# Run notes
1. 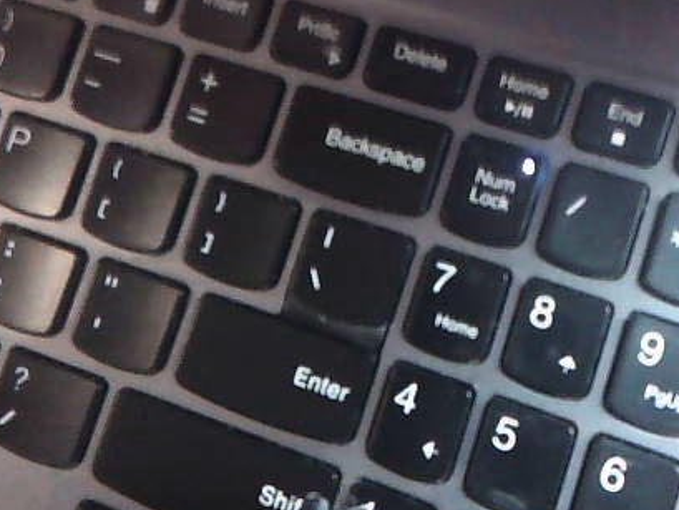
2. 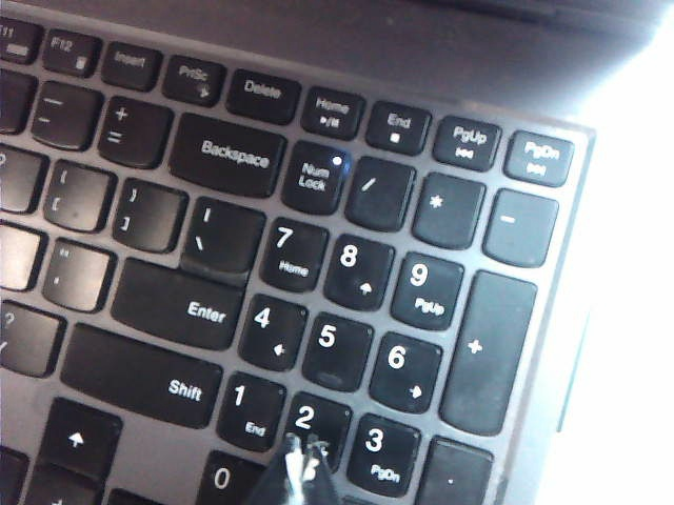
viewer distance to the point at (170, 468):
11 centimetres.
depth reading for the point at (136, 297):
12 centimetres.
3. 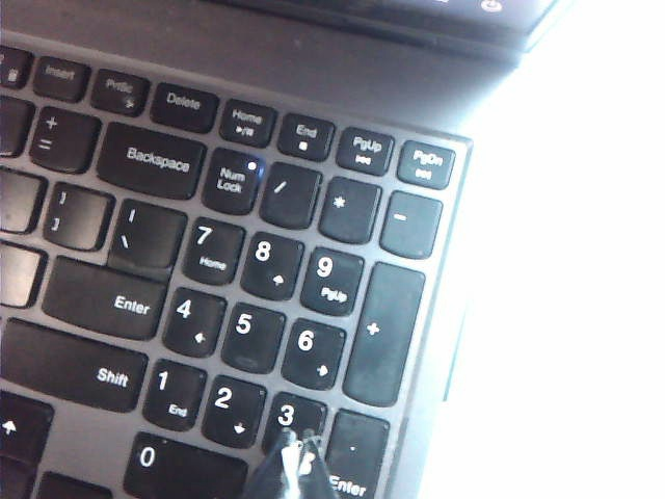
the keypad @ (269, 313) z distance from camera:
12 centimetres.
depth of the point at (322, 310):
12 centimetres.
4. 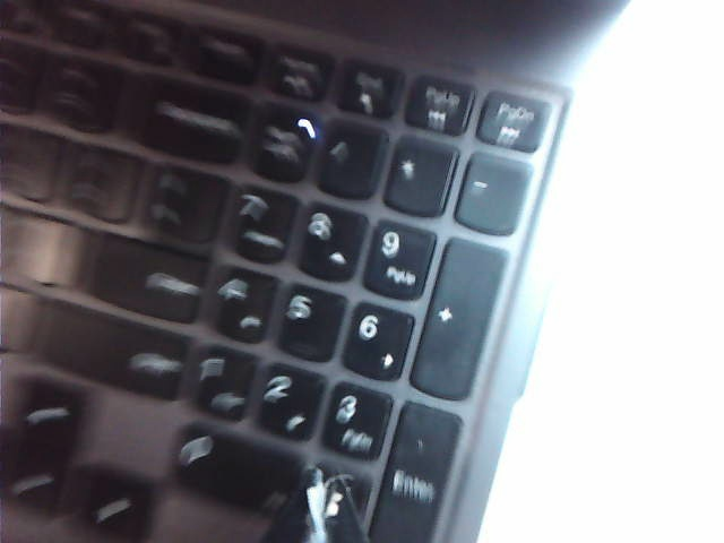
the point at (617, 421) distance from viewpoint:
12 centimetres.
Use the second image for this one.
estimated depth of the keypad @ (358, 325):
11 centimetres.
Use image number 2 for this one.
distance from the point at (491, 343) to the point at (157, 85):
10 centimetres.
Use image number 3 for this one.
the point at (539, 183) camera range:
14 centimetres.
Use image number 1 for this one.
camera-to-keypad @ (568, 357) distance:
11 centimetres.
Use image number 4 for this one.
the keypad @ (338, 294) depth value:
12 centimetres.
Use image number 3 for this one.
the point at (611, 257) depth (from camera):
13 centimetres.
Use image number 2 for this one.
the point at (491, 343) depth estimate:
10 centimetres.
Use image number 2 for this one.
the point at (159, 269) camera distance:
12 centimetres.
